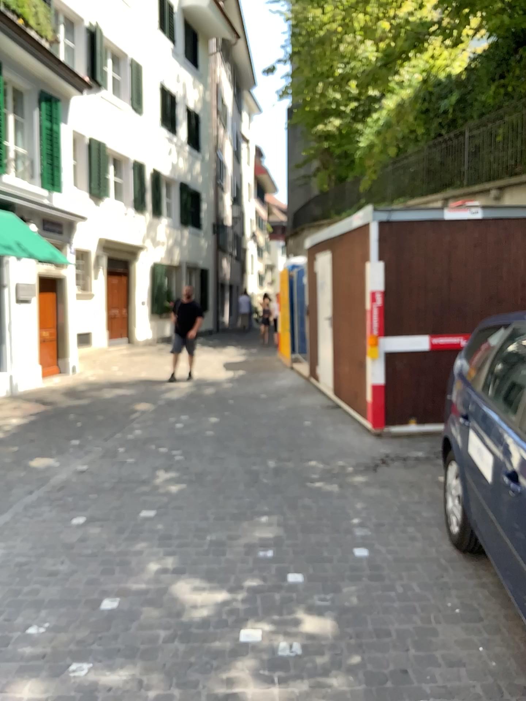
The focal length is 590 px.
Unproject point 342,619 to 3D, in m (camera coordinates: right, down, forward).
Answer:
(0.38, 1.31, 2.88)

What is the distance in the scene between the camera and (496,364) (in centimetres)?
315

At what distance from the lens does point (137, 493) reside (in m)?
4.73

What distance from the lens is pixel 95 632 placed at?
284 cm

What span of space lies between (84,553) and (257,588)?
119cm

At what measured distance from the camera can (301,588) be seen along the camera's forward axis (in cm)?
318

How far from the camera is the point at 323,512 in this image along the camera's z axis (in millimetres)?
4258

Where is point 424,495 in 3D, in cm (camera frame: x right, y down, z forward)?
(121, 111, 447)

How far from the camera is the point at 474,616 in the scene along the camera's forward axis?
2.86 metres

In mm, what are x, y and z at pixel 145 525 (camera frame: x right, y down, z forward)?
(-818, 1221, 4086)

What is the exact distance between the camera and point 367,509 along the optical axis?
4266mm

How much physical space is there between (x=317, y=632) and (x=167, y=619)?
0.75m

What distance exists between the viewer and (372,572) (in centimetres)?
334

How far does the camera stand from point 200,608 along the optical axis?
302 centimetres
